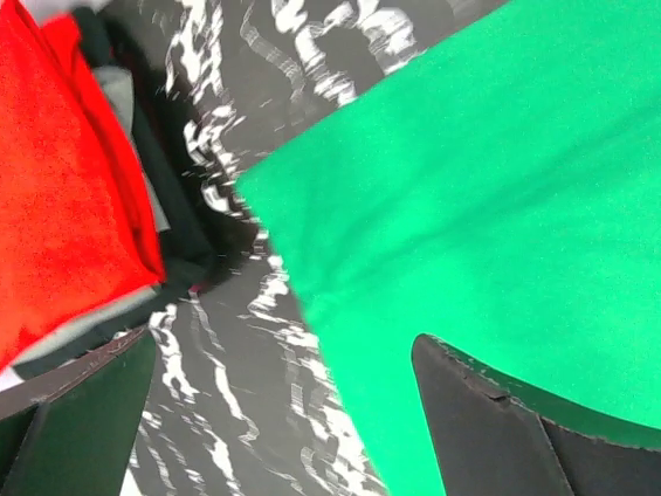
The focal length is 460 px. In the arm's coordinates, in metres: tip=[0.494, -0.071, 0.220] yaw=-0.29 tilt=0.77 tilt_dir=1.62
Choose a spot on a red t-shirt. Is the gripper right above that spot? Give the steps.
Red t-shirt: pixel (18, 209)
Spot straight below the gripper: (370, 273)
Gap right in the picture ~ -0.236 m
Gap up in the picture ~ 0.044 m
Picture right, in the arm's axes = (cos(yaw), sin(yaw)) = (cos(-0.29), sin(-0.29)) = (0.958, -0.286)
Picture up, in the arm's axes = (-sin(yaw), cos(yaw)) = (0.286, 0.958)
Move = gap right * picture right + gap up * picture up = -0.236 * (0.958, -0.286) + 0.044 * (0.286, 0.958) = (-0.214, 0.110) m
Goal = tip + move = (0.494, -0.071) + (-0.214, 0.110) = (0.280, 0.039) m
Distance to move = sqrt((-0.214)**2 + 0.110**2) = 0.241 m
Lined up (within 0.02 m)? 0.241 >= 0.02, so no
